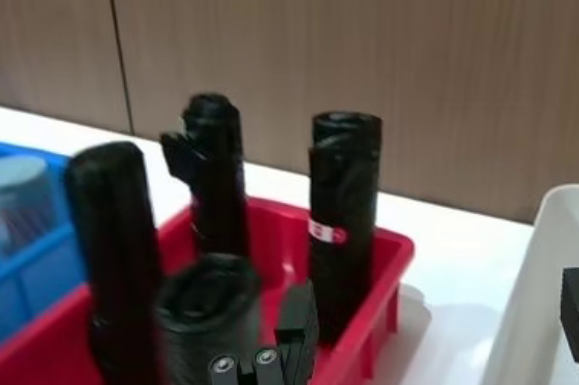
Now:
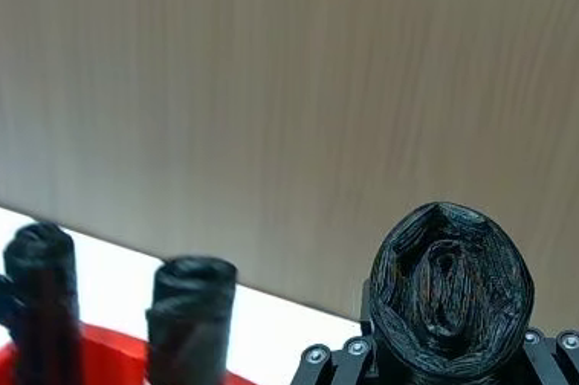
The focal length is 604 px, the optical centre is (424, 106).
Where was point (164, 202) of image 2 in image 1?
[287, 115]
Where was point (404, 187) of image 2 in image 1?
[511, 71]
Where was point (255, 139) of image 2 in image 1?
[369, 42]
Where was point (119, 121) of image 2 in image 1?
[244, 42]
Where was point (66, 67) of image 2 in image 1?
out of view
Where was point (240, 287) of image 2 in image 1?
hidden
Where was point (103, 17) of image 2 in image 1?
out of view
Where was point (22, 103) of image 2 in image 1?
[156, 37]
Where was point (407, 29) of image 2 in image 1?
out of view
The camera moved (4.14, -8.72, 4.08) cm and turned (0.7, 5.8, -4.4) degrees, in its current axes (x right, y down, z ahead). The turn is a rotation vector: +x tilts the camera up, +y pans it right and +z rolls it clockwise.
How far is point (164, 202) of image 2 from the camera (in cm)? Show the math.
Match in image 1: (287, 115)
Lens distortion: small
Without the rotation = (287, 115) rotated by (-0.7, -5.8, 4.4) degrees = (220, 110)
Shift in y = 110 - 202 = -92 px
Pixels from centre = 110 - 106 = 4 px
Depth = (focal length * move down - pixels from centre * move ahead) / shift = (604 * (-8.72) - 4 * 4.08) / (-92) = (-5266.88 - 16.32) / (-92) = -5283.2 / (-92) = 57.4 cm
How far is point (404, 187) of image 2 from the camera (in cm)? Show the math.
Match in image 1: (511, 71)
Lens distortion: small
Without the rotation = (511, 71) rotated by (-0.7, -5.8, 4.4) degrees = (451, 83)
Shift in y = 83 - 187 = -104 px
Pixels from centre = 83 - 106 = -23 px
Depth = (focal length * move down - pixels from centre * move ahead) / shift = (604 * (-8.72) - (-23) * 4.08) / (-104) = (-5266.88 - (-93.84)) / (-104) = -5173.04 / (-104) = 49.7 cm
